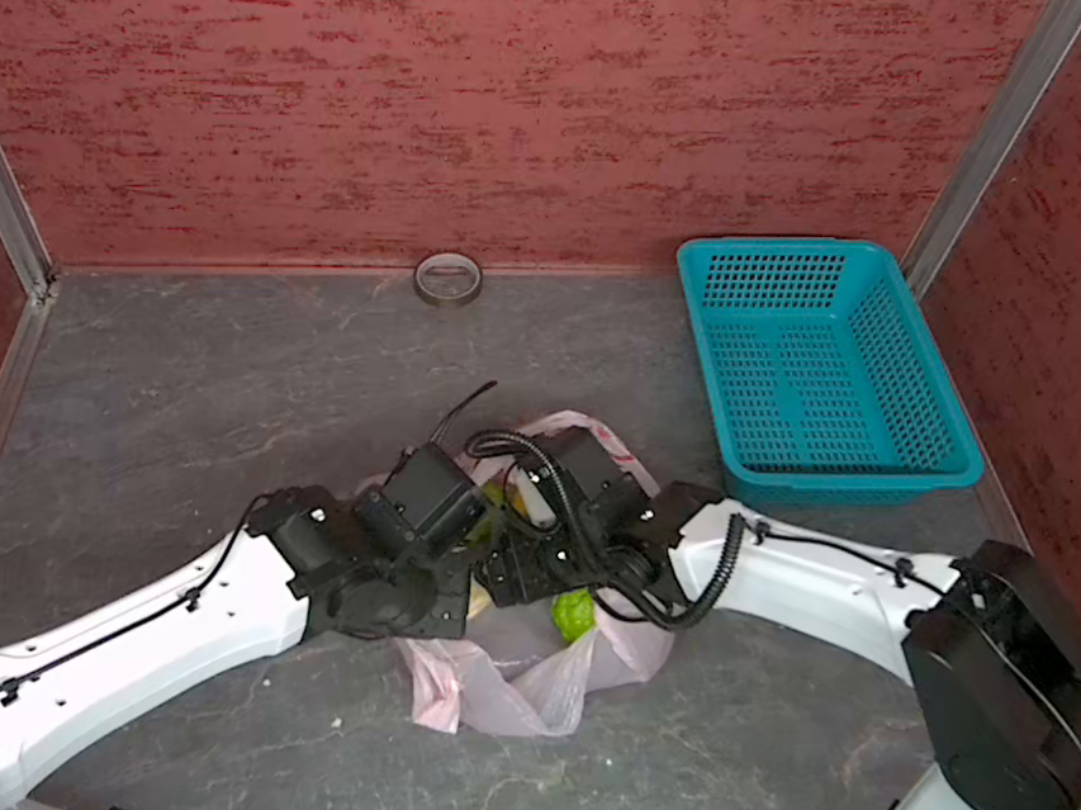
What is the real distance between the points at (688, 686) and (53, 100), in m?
0.94
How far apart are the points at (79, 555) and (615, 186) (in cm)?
76.1
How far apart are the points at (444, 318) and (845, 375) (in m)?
0.51
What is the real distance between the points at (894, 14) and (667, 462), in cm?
54.4
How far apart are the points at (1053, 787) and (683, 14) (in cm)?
78.4
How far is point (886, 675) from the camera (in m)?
0.90
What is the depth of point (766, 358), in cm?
115.4
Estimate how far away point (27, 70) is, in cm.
104.1
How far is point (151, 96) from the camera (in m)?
1.06
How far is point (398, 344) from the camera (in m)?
1.17
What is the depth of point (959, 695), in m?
0.47
